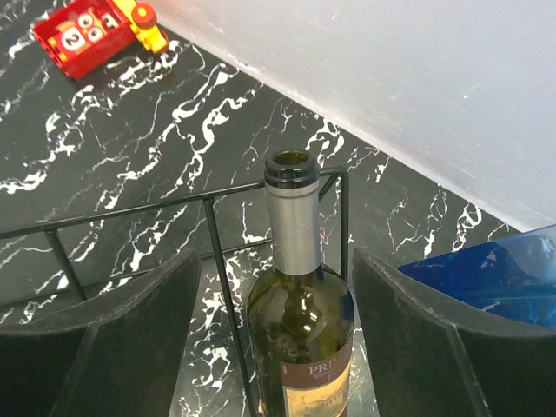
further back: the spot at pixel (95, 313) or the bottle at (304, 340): bottle at (304, 340)
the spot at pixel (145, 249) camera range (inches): 14.9
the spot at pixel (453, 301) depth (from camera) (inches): 3.5
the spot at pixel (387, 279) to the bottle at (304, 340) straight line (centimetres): 11.8
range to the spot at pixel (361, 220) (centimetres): 42.2
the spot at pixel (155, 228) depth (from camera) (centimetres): 38.6
